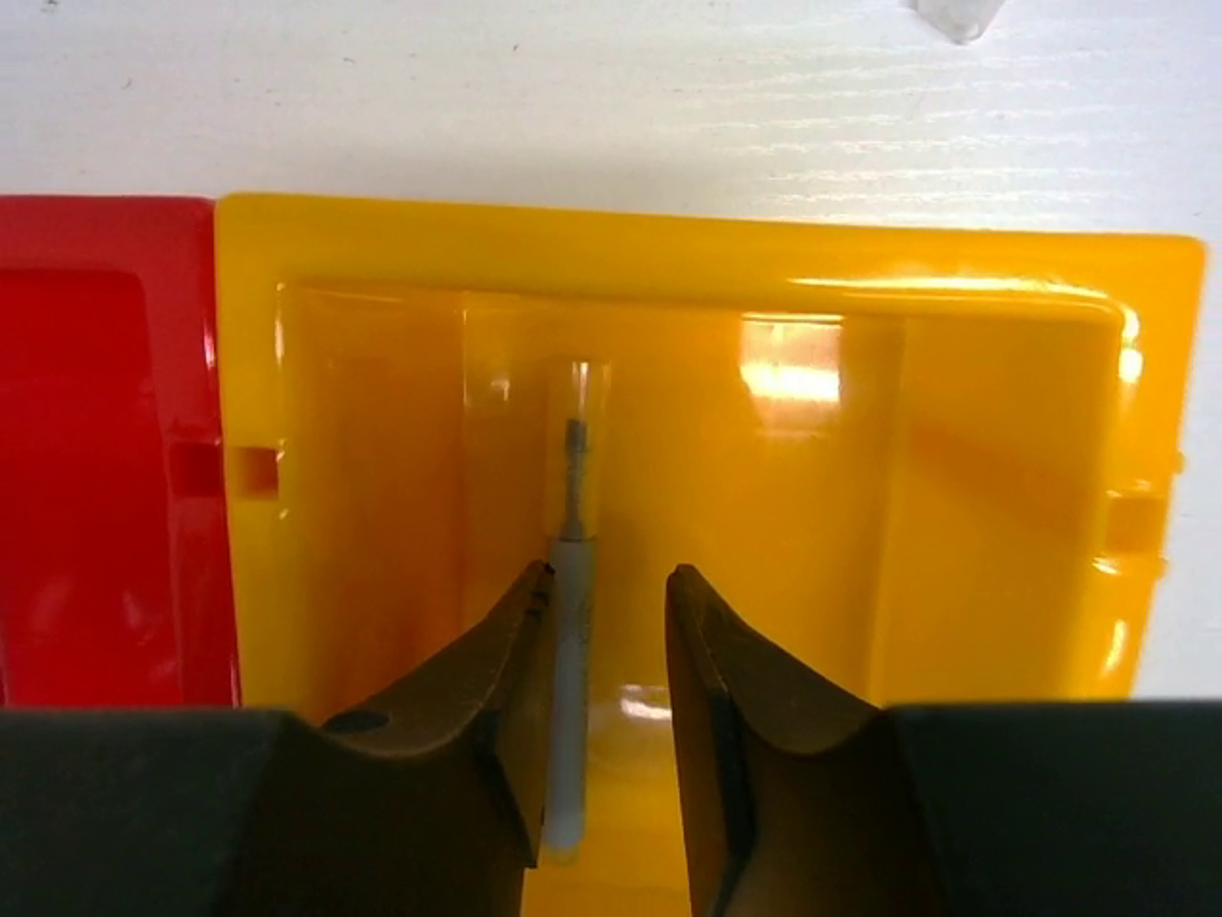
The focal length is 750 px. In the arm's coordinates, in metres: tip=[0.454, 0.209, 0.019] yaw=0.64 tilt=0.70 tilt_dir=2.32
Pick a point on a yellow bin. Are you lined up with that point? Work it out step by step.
Yellow bin: at (902, 434)
Spot straight below the gripper: (621, 548)
Error right in the image: about 0.060 m
Error up in the image: about 0.027 m
Image right, in the arm's axes = (cos(yaw), sin(yaw)) = (cos(0.64), sin(0.64)) = (0.802, 0.597)
Image up, in the arm's axes = (-sin(yaw), cos(yaw)) = (-0.597, 0.802)
Move = error right * image right + error up * image up = 0.060 * (0.802, 0.597) + 0.027 * (-0.597, 0.802) = (0.032, 0.057) m
Target = tip + move = (0.454, 0.209) + (0.032, 0.057) = (0.486, 0.266) m
Distance to move = sqrt(0.032^2 + 0.057^2) = 0.065 m
Lined up (within 0.02 m)? 0.065 >= 0.02, so no
